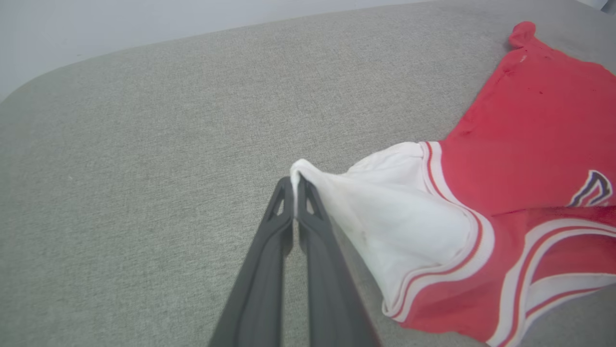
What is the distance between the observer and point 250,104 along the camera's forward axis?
24.9 centimetres

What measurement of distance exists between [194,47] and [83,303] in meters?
0.33

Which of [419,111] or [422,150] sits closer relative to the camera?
[422,150]

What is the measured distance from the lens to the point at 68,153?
226mm

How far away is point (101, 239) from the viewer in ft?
0.58

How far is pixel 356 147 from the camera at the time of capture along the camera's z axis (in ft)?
0.70

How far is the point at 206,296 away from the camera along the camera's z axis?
0.16 metres

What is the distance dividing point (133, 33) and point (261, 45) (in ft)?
0.87

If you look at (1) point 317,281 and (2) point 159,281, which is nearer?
(1) point 317,281

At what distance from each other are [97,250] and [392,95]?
11.73 inches

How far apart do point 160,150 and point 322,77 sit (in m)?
0.19

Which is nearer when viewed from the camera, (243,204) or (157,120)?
(243,204)

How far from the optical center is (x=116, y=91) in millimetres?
281

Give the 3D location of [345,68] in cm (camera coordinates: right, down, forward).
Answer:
(4.6, -11.6, 27.8)

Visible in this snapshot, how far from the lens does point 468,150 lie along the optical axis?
7.81 inches

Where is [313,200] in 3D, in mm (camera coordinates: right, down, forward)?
(3, 13, 90)

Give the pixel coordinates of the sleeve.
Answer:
(399, 216)

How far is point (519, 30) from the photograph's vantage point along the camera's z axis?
0.31m
